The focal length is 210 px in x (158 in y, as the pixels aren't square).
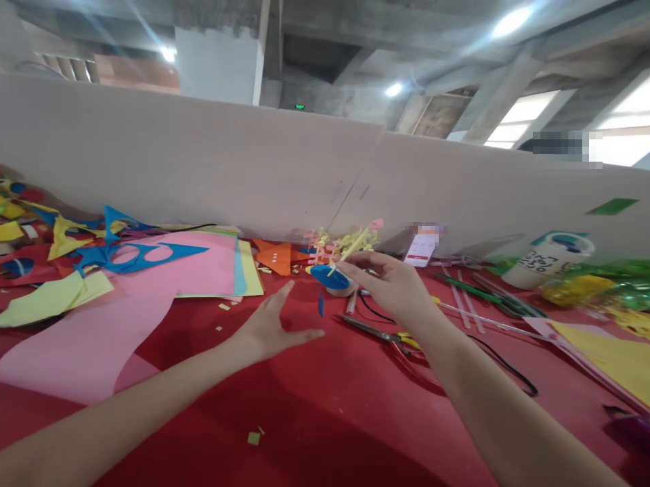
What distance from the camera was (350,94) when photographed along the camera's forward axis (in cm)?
586.3

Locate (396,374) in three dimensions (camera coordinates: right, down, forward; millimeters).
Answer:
(96, 249, 335)

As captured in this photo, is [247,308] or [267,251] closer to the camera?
[247,308]

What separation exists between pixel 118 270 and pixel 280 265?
32.4cm

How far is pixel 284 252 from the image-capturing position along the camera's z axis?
1.813 feet

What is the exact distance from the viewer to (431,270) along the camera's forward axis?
697 millimetres

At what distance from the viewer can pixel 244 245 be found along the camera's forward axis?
0.52 metres

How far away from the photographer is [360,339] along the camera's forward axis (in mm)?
370

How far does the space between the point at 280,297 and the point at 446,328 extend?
0.625 feet

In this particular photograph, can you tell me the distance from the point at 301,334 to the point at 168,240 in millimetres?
396

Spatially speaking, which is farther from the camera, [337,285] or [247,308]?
[247,308]

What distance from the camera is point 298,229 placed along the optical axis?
0.62m

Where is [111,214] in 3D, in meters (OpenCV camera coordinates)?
(-0.447, -0.082, 0.362)

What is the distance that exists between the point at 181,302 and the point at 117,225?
0.36 m

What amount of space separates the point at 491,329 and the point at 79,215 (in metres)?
1.00

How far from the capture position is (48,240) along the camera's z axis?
33.1 centimetres

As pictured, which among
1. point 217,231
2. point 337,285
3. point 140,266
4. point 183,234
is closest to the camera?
point 337,285

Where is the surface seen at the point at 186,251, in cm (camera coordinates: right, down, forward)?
(-29.5, 2.4, 40.4)

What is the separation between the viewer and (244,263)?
1.540ft

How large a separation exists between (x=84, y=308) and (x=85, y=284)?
0.06 m

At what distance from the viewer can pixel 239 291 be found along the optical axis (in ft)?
1.29

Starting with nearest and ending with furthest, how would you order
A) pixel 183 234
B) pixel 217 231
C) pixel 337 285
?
pixel 337 285, pixel 183 234, pixel 217 231

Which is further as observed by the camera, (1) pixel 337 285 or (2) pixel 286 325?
(2) pixel 286 325
